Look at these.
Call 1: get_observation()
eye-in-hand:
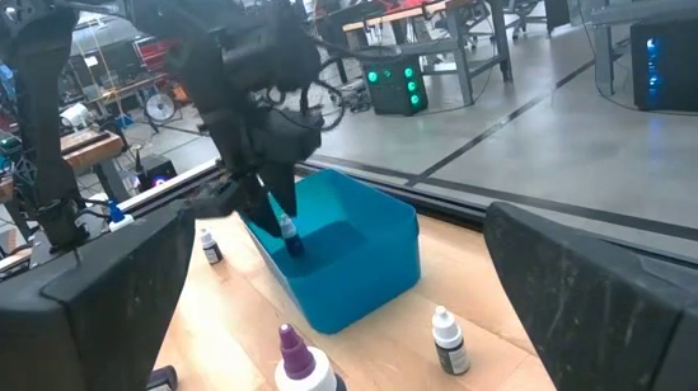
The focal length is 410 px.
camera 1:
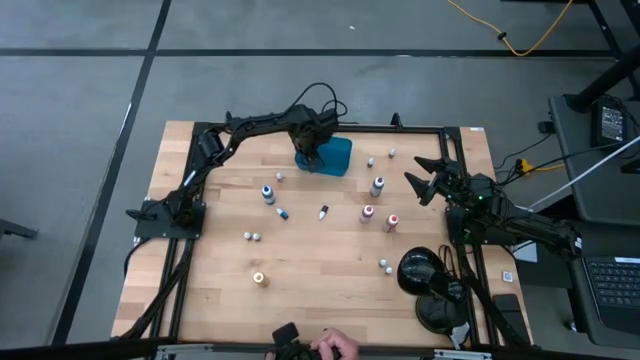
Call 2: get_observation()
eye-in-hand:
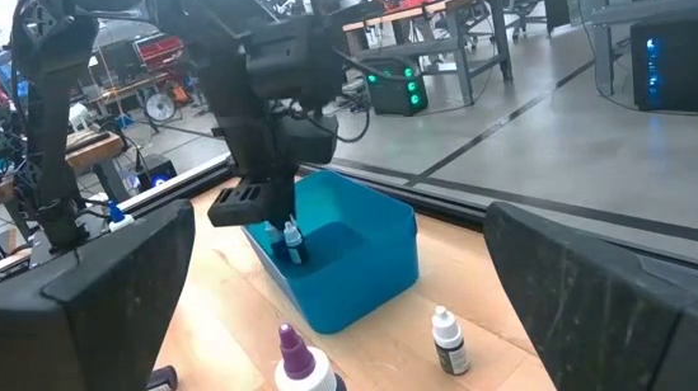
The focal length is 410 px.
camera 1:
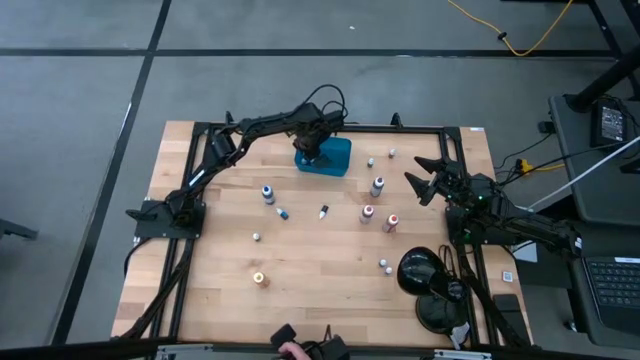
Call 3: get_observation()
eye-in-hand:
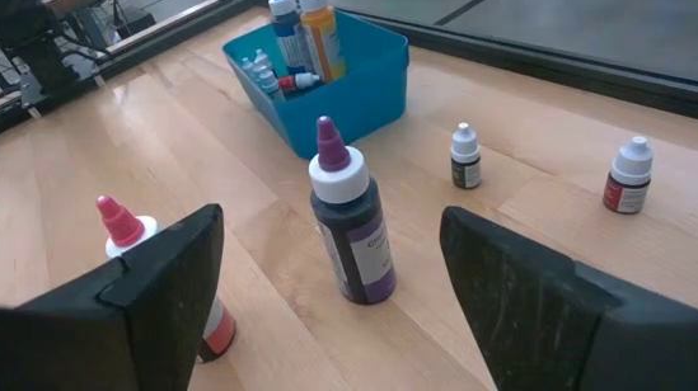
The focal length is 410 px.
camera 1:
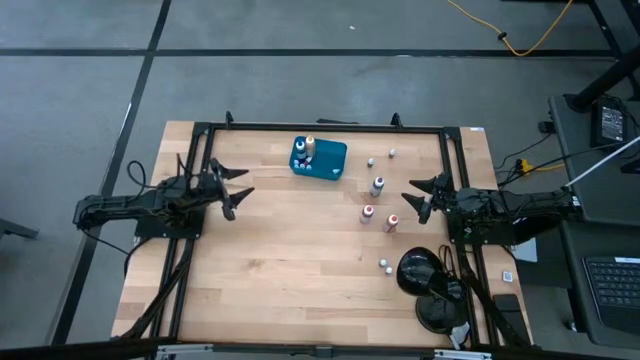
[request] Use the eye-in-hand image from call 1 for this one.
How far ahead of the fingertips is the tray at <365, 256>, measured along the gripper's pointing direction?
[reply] Around 7.7 inches to go.
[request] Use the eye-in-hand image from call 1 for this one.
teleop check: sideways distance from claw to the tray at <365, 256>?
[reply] Just about 1.7 inches to the right.
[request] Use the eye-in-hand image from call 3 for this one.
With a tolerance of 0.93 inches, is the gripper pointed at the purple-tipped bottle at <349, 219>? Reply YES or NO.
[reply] NO
